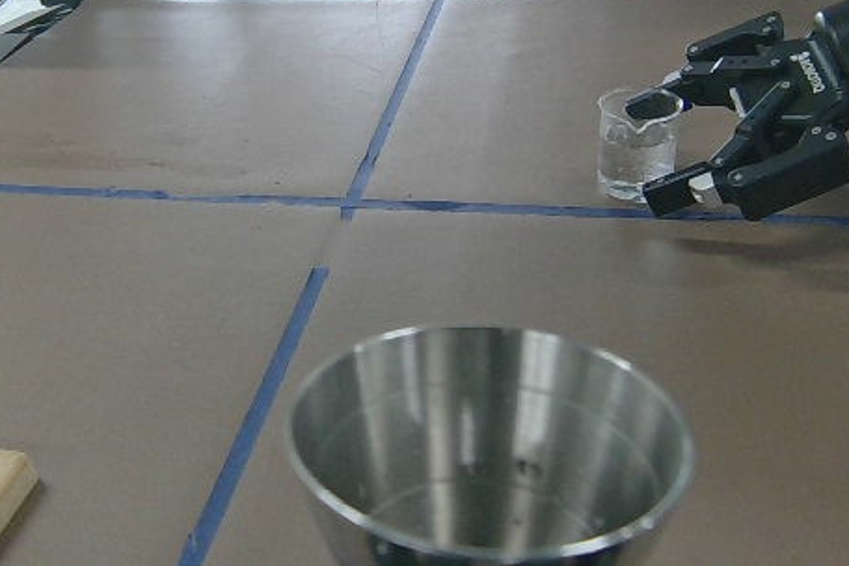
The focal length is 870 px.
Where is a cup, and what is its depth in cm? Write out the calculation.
Position in the image: (639, 149)
Opposite edges: (600, 142), (674, 149)
Size in pixels = √((674 - 600)² + (149 - 142)²) = 74 px
Real size ≈ 4.4 cm
Depth = focal length × real size / size in pixels = 870 × 4.4 / 74 = 51.7 cm
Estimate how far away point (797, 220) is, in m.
0.510
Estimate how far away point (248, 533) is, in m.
0.358
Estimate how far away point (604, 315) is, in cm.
45.4
